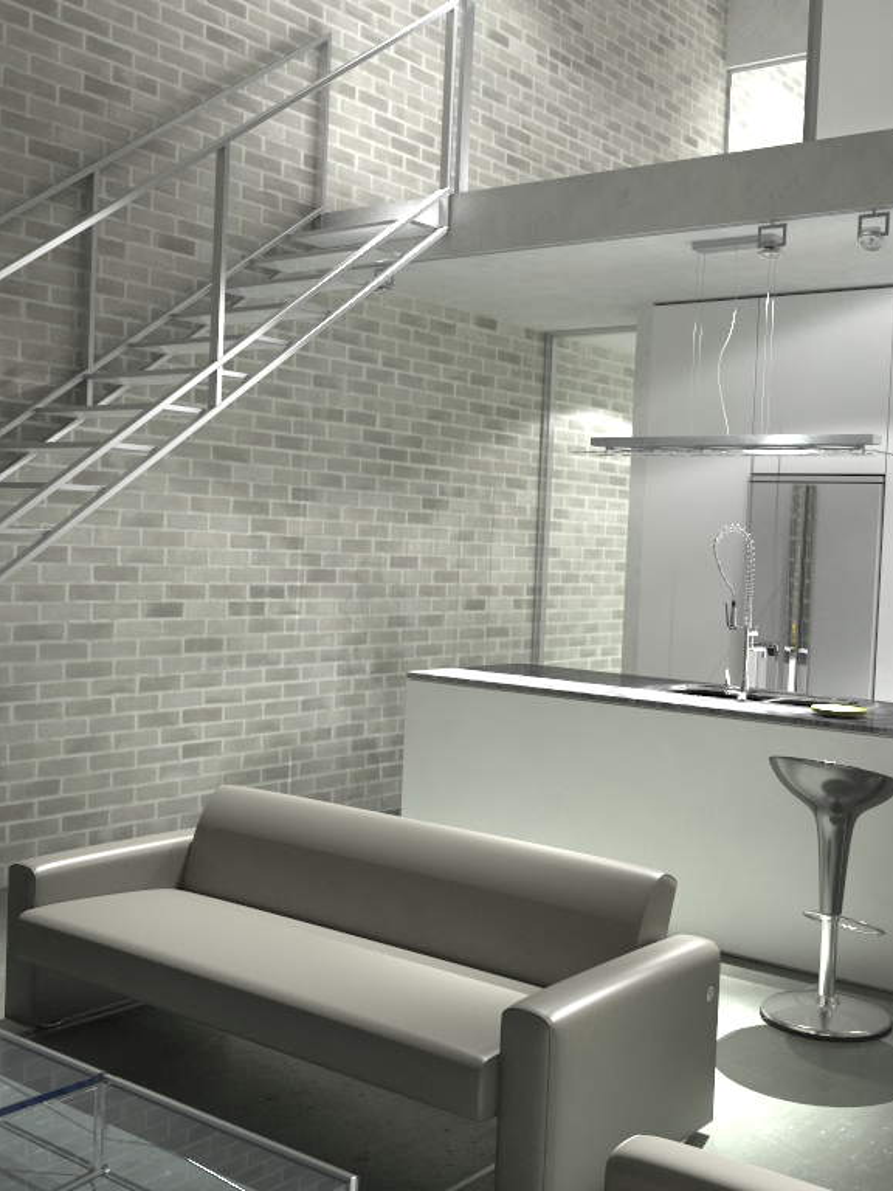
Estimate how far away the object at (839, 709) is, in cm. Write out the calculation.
Edges: (810, 708), (866, 712)
Actual span ≈ 22.0 cm
Span in the image = sqrt((866 - 810)^2 + (712 - 708)^2) = 56 px
Focal length ≈ 1370 px
Depth = focal length * actual span / span in the image = 1370 * 22.0 / 56 = 538.2 cm
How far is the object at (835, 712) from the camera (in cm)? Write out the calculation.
Edges: (811, 709), (867, 713)
Actual span ≈ 21.8 cm
Span in the image = sqrt((867 - 811)^2 + (713 - 709)^2) = 56 px
Depth = focal length * actual span / span in the image = 1370 * 21.8 / 56 = 533.3 cm
